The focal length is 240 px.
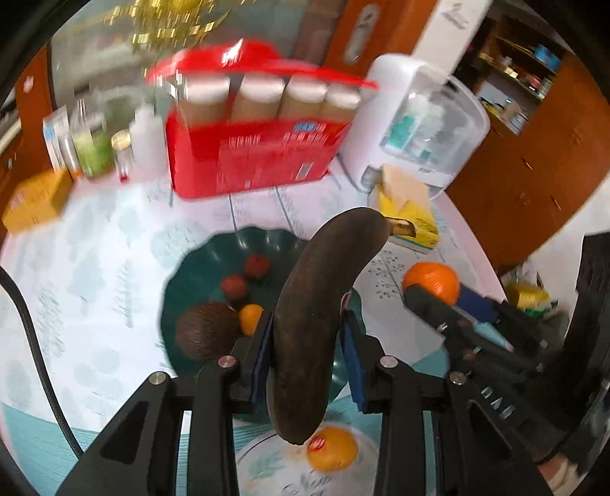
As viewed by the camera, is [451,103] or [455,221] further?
[455,221]

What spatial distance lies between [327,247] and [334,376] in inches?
7.38

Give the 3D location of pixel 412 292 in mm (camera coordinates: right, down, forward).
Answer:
(69, 21, 137)

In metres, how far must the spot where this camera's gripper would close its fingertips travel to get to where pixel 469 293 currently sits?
0.128

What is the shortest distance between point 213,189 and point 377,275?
0.289 metres

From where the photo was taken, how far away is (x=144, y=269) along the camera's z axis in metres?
0.259

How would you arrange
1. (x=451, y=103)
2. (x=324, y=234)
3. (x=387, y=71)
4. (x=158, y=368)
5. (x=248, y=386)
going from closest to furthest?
(x=248, y=386)
(x=324, y=234)
(x=158, y=368)
(x=387, y=71)
(x=451, y=103)

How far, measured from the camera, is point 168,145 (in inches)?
9.48

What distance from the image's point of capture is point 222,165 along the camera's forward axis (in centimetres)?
29.2

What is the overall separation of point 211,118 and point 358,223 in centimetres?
21.8

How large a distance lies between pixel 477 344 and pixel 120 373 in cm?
32.5

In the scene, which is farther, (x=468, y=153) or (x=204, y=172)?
(x=468, y=153)

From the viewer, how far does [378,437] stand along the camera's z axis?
0.732 ft

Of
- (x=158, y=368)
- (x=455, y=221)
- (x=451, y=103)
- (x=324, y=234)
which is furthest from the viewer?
(x=455, y=221)

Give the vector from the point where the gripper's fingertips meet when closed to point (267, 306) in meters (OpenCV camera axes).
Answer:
(-0.044, 0.022, 0.146)

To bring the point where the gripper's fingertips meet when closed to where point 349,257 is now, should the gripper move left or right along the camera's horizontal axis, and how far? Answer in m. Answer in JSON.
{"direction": "right", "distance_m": 0.023}

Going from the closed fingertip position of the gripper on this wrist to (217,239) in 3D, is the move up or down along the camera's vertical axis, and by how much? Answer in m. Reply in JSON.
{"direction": "up", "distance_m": 0.060}

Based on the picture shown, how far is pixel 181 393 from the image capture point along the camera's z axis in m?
0.063

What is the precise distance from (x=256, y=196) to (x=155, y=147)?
201mm

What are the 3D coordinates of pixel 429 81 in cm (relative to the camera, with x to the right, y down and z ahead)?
(25.8, -36.3, 32.6)

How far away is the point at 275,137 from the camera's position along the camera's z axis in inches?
11.29

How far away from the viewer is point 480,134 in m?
0.333

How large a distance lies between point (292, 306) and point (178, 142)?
0.255 metres

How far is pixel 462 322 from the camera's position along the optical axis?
0.104m

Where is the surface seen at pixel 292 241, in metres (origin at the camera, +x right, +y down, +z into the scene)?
(-0.014, -0.024, 0.319)

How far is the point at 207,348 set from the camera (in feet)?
0.634
